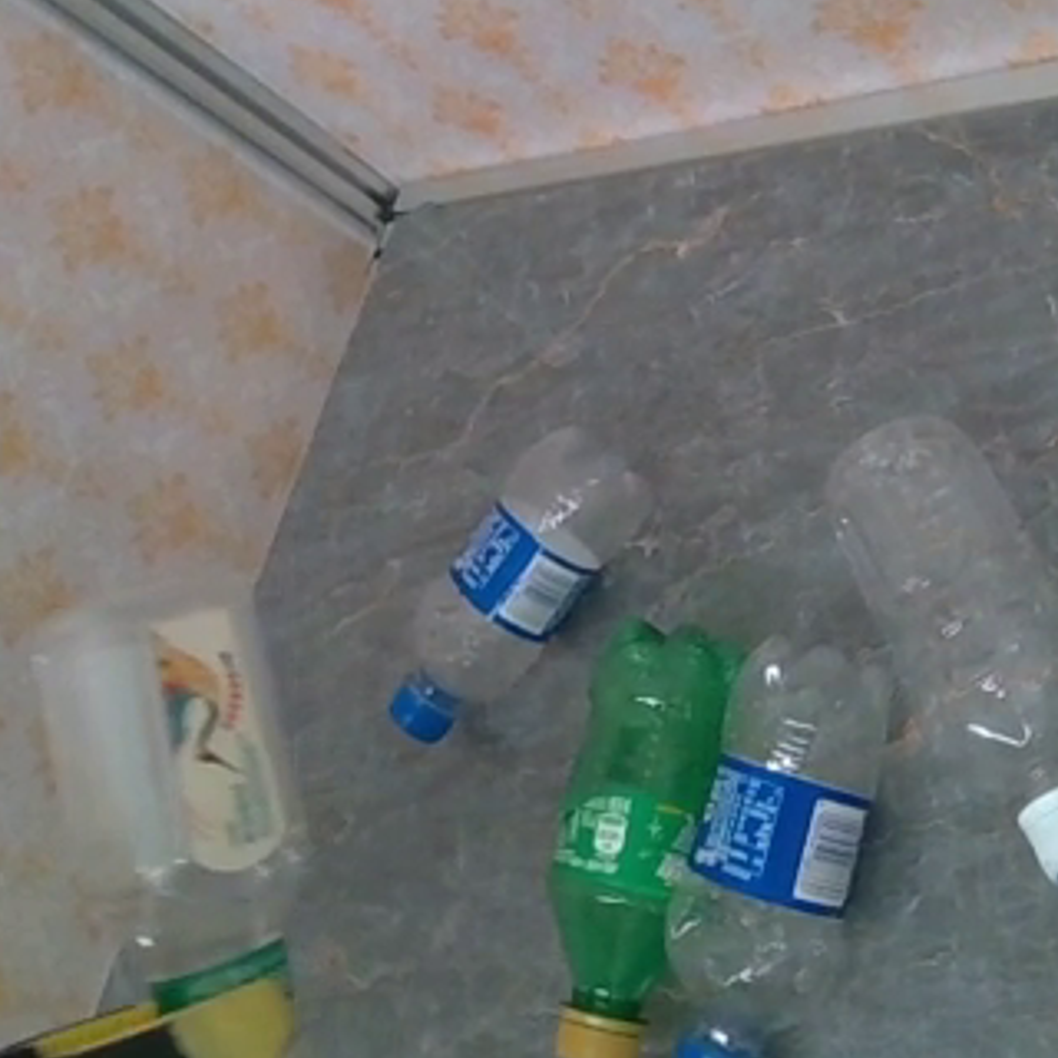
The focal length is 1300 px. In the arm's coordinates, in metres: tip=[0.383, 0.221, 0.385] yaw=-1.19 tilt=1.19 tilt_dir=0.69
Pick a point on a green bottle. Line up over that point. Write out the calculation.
Green bottle: at (639, 818)
Where the gripper would land: right of the picture
Gap right in the picture ≈ -0.228 m
Gap up in the picture ≈ 0.115 m
Picture right, in the arm's axes = (cos(yaw), sin(yaw)) = (cos(-1.19), sin(-1.19)) = (0.372, -0.928)
Picture up, in the arm's axes = (-sin(yaw), cos(yaw)) = (0.928, 0.372)
Move = gap right * picture right + gap up * picture up = -0.228 * (0.372, -0.928) + 0.115 * (0.928, 0.372) = (0.022, 0.254) m
New position = tip + move = (0.383, 0.221) + (0.022, 0.254) = (0.405, 0.475) m
Length of the move = sqrt(0.022^2 + 0.254^2) = 0.255 m
Lined up before moving (within 0.02 m)? 0.255 >= 0.02, so no
